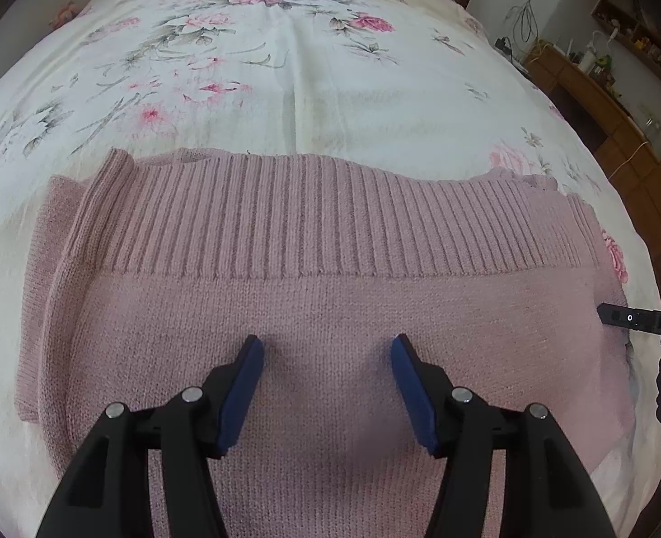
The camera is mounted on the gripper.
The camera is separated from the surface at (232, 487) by 8.1 centimeters.
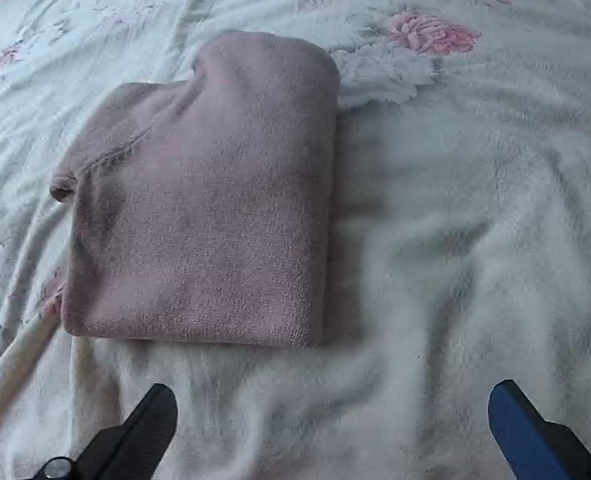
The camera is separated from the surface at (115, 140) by 33.4 centimeters.
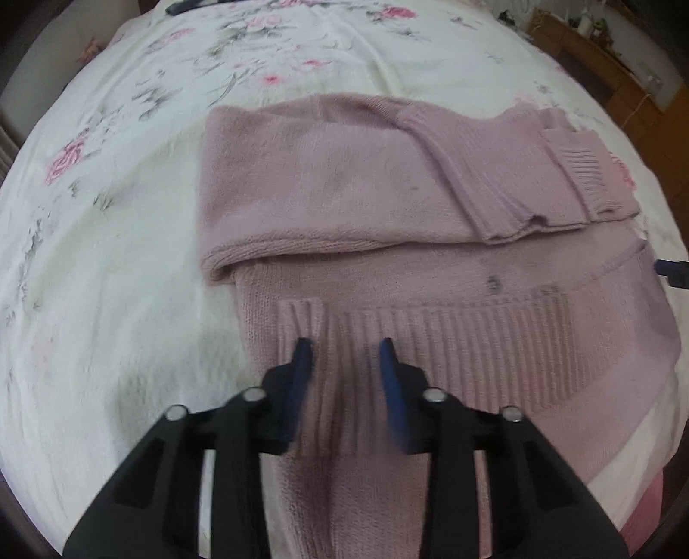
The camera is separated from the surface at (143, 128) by 18.5 centimeters.
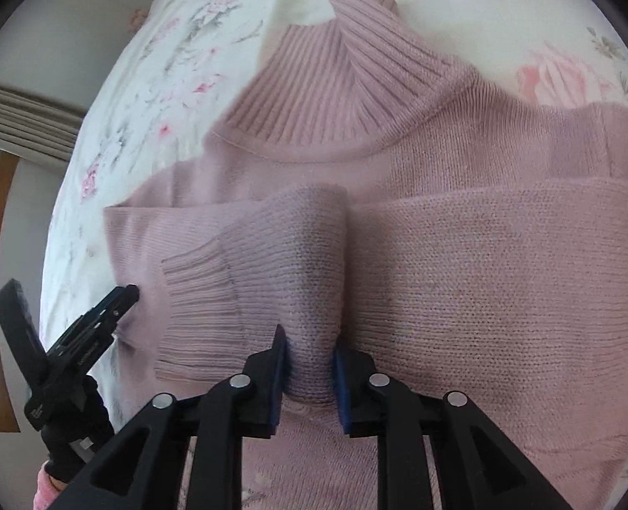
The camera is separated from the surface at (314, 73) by 14.9 centimeters.
